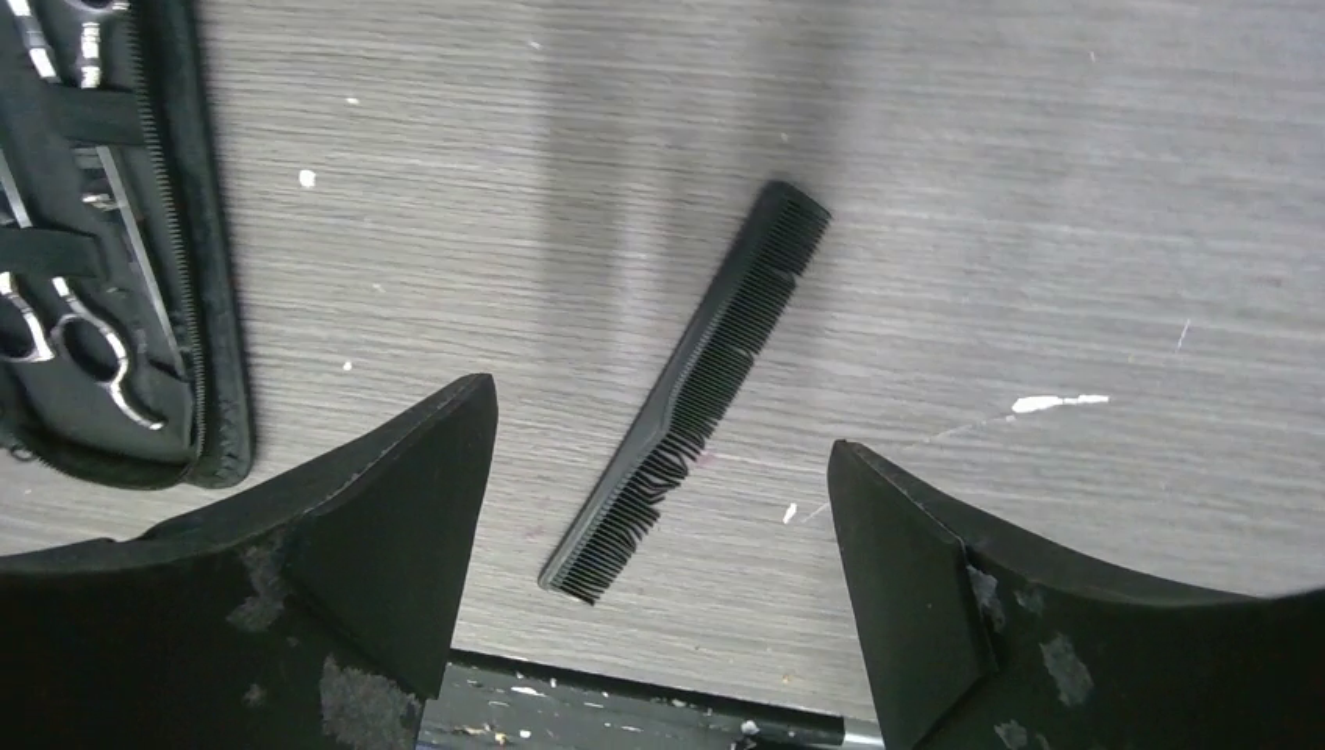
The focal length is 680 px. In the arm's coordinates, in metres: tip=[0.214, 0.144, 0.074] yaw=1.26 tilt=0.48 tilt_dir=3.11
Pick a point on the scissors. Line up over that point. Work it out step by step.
Scissors: at (47, 344)
Going straight down, the gripper lands at: (688, 345)
Gap right in the picture ~ -0.221 m
Gap up in the picture ~ -0.008 m
Picture right, in the arm's axes = (cos(yaw), sin(yaw)) = (cos(1.26), sin(1.26)) = (0.306, 0.952)
Picture up, in the arm's axes = (-sin(yaw), cos(yaw)) = (-0.952, 0.306)
Move = gap right * picture right + gap up * picture up = -0.221 * (0.306, 0.952) + (-0.008) * (-0.952, 0.306) = (-0.060, -0.213) m
Target = tip + move = (0.214, 0.144) + (-0.060, -0.213) = (0.154, -0.069) m
Length of the move = sqrt((-0.060)**2 + (-0.213)**2) = 0.221 m
Lined up before the move (within 0.02 m)? 0.221 >= 0.02, so no
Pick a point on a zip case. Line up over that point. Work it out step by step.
Zip case: at (122, 347)
Going straight down, the gripper lands at: (688, 345)
Gap right in the picture ~ -0.194 m
Gap up in the picture ~ -0.008 m
Picture right, in the arm's axes = (cos(yaw), sin(yaw)) = (cos(1.26), sin(1.26)) = (0.306, 0.952)
Picture up, in the arm's axes = (-sin(yaw), cos(yaw)) = (-0.952, 0.306)
Move = gap right * picture right + gap up * picture up = -0.194 * (0.306, 0.952) + (-0.008) * (-0.952, 0.306) = (-0.052, -0.187) m
Target = tip + move = (0.214, 0.144) + (-0.052, -0.187) = (0.162, -0.043) m
Length of the move = sqrt((-0.052)**2 + (-0.187)**2) = 0.194 m
Lined up before the move (within 0.02 m)? 0.194 >= 0.02, so no
